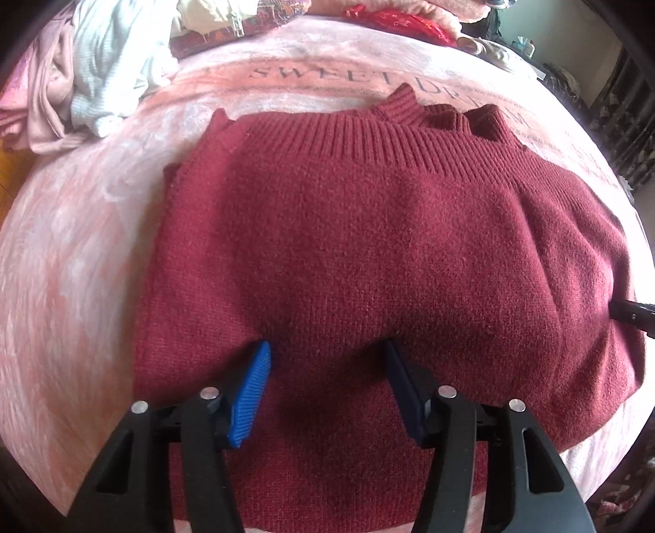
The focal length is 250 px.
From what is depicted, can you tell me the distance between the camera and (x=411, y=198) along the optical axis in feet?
0.424

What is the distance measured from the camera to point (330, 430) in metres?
0.096

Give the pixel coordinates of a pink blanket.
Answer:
(82,267)

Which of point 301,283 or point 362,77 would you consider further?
point 362,77

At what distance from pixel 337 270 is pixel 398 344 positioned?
0.142 feet

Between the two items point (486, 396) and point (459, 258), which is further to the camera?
point (459, 258)

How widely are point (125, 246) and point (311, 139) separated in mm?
158

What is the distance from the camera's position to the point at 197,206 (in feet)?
0.385

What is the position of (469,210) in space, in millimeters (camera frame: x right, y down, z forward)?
(89, -43, 134)

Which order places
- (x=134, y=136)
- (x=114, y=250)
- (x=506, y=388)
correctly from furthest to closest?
1. (x=134, y=136)
2. (x=114, y=250)
3. (x=506, y=388)

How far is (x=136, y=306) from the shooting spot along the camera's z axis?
13.0cm

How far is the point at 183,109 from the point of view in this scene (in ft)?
0.692

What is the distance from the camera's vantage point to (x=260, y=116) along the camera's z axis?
16.3 centimetres

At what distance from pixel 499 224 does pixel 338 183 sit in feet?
0.340

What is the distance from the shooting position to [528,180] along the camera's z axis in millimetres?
152

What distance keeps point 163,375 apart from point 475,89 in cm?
49.4

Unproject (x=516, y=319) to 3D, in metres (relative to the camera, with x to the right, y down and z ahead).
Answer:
(0.103, 0.022, 0.106)

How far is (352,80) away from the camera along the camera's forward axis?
8.98 inches
